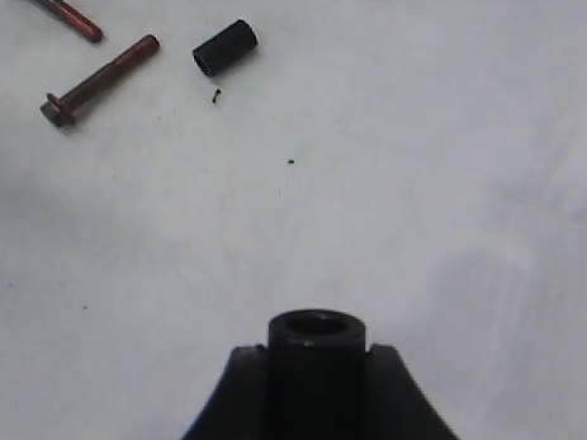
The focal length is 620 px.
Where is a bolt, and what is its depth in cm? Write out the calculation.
Location: (60, 108)
Edges: (46, 117), (157, 51)
Size in the image = √((157 − 46)² + (117 − 51)²) = 129 px
Physical size ≈ 6.9 cm
Distance from the camera = focal length × physical size ÷ size in the image = 620 × 6.9 ÷ 129 = 33.2 cm
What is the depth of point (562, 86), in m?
0.355
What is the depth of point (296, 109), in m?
0.342
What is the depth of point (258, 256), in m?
0.320
